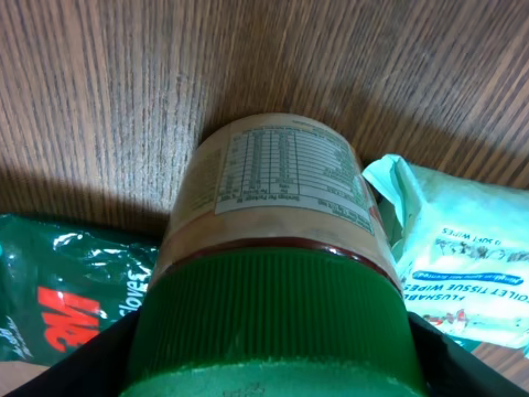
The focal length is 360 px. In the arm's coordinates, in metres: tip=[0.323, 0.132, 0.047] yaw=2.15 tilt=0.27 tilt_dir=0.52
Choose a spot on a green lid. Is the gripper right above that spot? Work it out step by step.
Green lid: pixel (277, 320)
Spot straight below the gripper: (276, 187)
Error right in the picture ≈ 0.001 m
Error up in the picture ≈ 0.032 m (measured parallel to the ground, though from here the point appears below the landing spot)
Picture right, in the arm's axes = (cos(yaw), sin(yaw)) = (cos(2.15), sin(2.15)) = (-0.547, 0.837)
Picture up, in the arm's axes = (-sin(yaw), cos(yaw)) = (-0.837, -0.547)
Move = error right × picture right + error up × picture up = 0.001 × (-0.547, 0.837) + 0.032 × (-0.837, -0.547) = (-0.027, -0.017) m
Target = tip + move = (0.323, 0.132) + (-0.027, -0.017) = (0.296, 0.115) m
Length of the move = √((-0.027)² + (-0.017)²) = 0.032 m
Lined up (within 0.02 m)? 0.032 ≥ 0.02, so no
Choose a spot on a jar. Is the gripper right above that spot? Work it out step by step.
Jar: pixel (271, 189)
Spot straight below the gripper: (276, 187)
Error right in the picture ≈ -0.001 m
Error up in the picture ≈ 0.034 m
Picture right, in the arm's axes = (cos(yaw), sin(yaw)) = (cos(2.15), sin(2.15)) = (-0.547, 0.837)
Picture up, in the arm's axes = (-sin(yaw), cos(yaw)) = (-0.837, -0.547)
Move = error right × picture right + error up × picture up = -0.001 × (-0.547, 0.837) + 0.034 × (-0.837, -0.547) = (-0.028, -0.019) m
Target = tip + move = (0.323, 0.132) + (-0.028, -0.019) = (0.295, 0.113) m
Length of the move = √((-0.028)² + (-0.019)²) = 0.034 m
Lined up (within 0.02 m)? 0.034 ≥ 0.02, so no
